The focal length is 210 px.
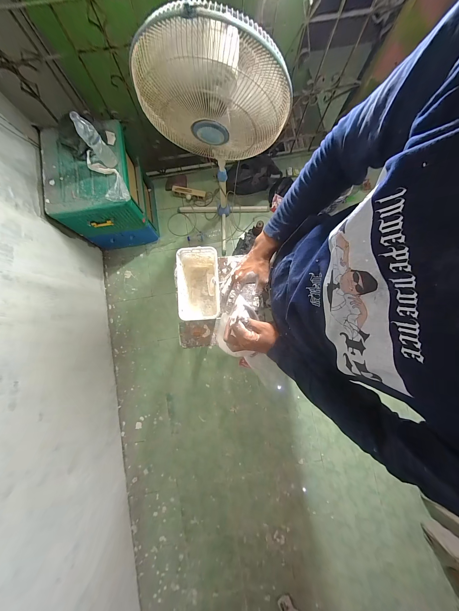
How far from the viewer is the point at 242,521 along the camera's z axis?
124.9cm

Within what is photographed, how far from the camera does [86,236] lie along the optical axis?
1214 millimetres

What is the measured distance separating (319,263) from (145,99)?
68.3 centimetres

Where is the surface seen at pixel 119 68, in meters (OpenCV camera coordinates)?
(-0.439, -0.950, 0.837)

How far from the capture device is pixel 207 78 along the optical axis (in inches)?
18.52

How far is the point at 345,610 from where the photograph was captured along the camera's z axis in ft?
4.194

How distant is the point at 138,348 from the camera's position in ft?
4.467

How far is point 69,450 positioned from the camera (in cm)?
93.2

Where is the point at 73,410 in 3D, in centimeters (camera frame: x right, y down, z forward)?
(-74.9, 50.2, 100.5)

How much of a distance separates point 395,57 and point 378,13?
0.996ft

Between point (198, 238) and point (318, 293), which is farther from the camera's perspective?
point (198, 238)

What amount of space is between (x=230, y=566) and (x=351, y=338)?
1.788 meters

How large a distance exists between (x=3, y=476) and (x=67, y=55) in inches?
58.63

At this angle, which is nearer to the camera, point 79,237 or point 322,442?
point 79,237

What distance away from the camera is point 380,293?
0.741 feet

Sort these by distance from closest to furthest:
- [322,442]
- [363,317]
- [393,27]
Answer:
[363,317] < [393,27] < [322,442]

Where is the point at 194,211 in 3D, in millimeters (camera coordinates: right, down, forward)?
(-242, -642, 1434)

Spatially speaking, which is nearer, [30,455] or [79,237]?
[30,455]

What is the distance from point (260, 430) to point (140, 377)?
839mm

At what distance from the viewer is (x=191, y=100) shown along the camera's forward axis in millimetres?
526

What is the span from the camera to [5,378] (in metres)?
0.711

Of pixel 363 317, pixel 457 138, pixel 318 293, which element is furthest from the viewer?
pixel 318 293

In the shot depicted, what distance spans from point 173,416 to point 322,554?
3.849ft
